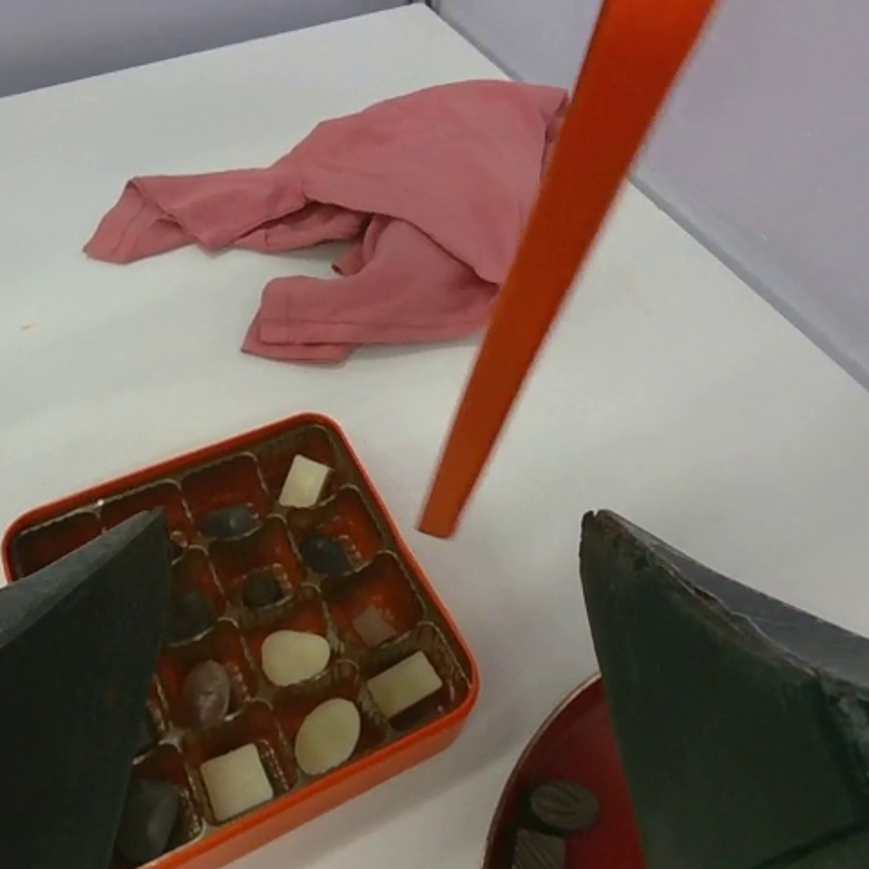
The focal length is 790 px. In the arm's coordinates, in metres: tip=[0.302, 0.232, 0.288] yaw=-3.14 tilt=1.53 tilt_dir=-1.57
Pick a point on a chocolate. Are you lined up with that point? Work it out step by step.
Chocolate: at (563, 804)
Going straight down, the gripper lands at: (338, 797)
Offset right in the image ≈ 0.106 m
Offset up in the image ≈ 0.003 m
Image right, in the arm's axes = (cos(yaw), sin(yaw)) = (cos(-3.14), sin(-3.14)) = (-1.000, -0.002)
Image up, in the arm's axes = (-sin(yaw), cos(yaw)) = (0.002, -1.000)
Move = offset right × image right + offset up × image up = 0.106 × (-1.000, -0.002) + 0.003 × (0.002, -1.000) = (-0.106, -0.003) m
New position = tip + move = (0.302, 0.232) + (-0.106, -0.003) = (0.196, 0.229) m
Distance to move = √((-0.106)² + (-0.003)²) = 0.106 m
Lined up (within 0.02 m)? 0.106 ≥ 0.02, so no
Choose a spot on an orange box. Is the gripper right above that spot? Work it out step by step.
Orange box: at (229, 475)
Going straight down, the gripper lands at: (338, 797)
Offset right in the image ≈ -0.065 m
Offset up in the image ≈ 0.163 m
Image right, in the arm's axes = (cos(yaw), sin(yaw)) = (cos(-3.14), sin(-3.14)) = (-1.000, -0.002)
Image up, in the arm's axes = (-sin(yaw), cos(yaw)) = (0.002, -1.000)
Move = offset right × image right + offset up × image up = -0.065 × (-1.000, -0.002) + 0.163 × (0.002, -1.000) = (0.065, -0.163) m
New position = tip + move = (0.302, 0.232) + (0.065, -0.163) = (0.367, 0.069) m
Distance to move = √(0.065² + (-0.163)²) = 0.175 m
Lined up (within 0.02 m)? 0.175 ≥ 0.02, so no
